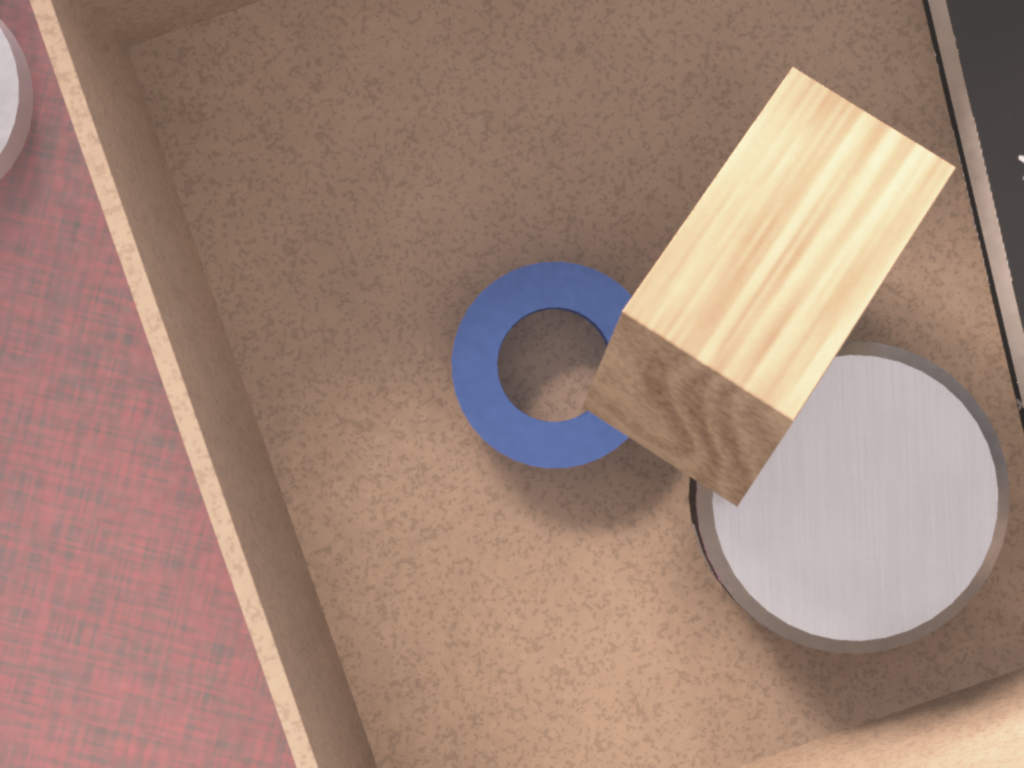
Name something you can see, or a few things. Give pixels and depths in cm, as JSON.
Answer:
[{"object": "can", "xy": [865, 509], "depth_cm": 60.5}]

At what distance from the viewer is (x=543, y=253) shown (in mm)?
640

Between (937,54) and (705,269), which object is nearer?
(705,269)

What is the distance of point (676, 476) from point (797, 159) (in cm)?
11.9

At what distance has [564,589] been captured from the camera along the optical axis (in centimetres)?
64.0

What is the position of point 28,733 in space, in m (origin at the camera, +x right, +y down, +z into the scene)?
(-0.138, 0.100, 0.643)

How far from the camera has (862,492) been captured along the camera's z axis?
1.985ft

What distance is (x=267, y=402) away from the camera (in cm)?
64.0

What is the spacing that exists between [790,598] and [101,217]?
223 mm

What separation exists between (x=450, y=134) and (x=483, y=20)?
34mm

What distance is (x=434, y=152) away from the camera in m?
0.640

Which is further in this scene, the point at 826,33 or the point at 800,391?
the point at 826,33

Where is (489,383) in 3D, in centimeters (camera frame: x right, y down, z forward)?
(-0.6, 0.0, 62.1)

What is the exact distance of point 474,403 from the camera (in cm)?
62.1

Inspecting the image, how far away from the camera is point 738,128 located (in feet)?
2.100

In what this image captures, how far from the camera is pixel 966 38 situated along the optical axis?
0.610 meters

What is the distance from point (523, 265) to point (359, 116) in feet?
0.207
